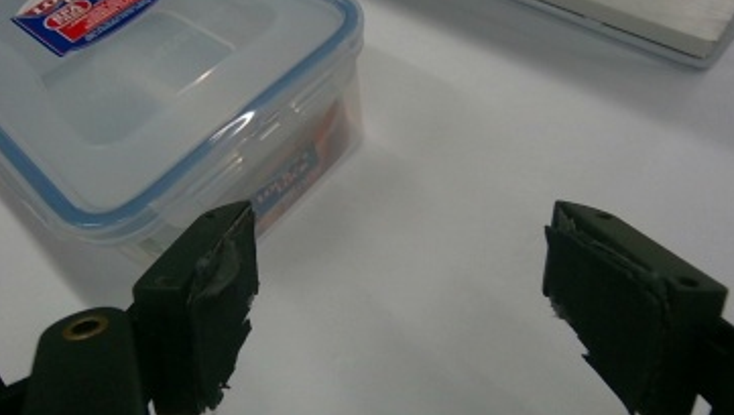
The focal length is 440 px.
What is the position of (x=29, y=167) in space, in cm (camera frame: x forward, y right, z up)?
(13.4, -10.4, 1.2)

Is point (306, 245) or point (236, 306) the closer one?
point (236, 306)

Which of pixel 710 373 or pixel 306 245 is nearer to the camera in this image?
pixel 710 373

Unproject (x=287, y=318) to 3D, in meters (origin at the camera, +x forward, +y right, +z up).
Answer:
(0.173, -0.031, -0.043)

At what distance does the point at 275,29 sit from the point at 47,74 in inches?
3.23

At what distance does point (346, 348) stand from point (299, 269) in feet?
0.126

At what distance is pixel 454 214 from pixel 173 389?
140mm

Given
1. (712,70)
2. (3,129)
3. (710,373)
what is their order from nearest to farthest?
1. (710,373)
2. (3,129)
3. (712,70)

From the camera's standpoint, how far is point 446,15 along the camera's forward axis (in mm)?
257

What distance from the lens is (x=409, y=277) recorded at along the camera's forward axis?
178 mm

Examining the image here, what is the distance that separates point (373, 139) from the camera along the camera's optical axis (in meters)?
0.216

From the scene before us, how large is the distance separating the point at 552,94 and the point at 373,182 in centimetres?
10.1

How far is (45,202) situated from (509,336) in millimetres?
158

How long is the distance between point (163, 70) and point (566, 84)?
0.608 feet

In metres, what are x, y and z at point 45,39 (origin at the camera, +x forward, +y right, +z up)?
(0.163, -0.120, 0.063)

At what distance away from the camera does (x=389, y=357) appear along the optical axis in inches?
6.39

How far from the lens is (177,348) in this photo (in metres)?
0.069

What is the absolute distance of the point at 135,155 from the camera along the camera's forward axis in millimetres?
133

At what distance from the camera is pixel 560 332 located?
162 millimetres

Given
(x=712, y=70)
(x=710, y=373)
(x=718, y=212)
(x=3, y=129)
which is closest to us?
(x=710, y=373)

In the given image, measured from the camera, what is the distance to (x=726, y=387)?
64 millimetres

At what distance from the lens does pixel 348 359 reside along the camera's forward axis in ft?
0.536

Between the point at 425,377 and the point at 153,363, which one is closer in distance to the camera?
the point at 153,363
